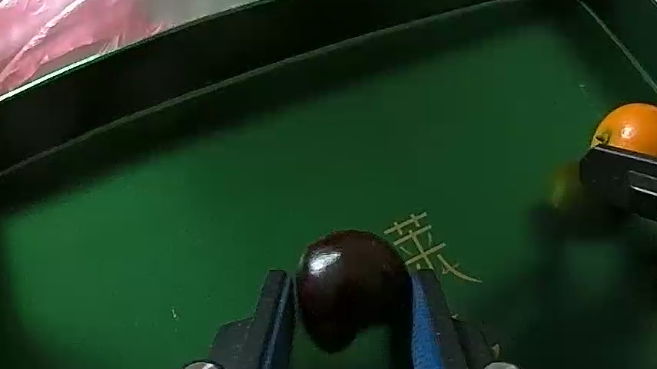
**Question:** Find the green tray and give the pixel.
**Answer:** (267, 11)

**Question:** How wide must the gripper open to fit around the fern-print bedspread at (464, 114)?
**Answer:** not in frame

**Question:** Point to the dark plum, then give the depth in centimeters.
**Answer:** (352, 294), 11.0cm

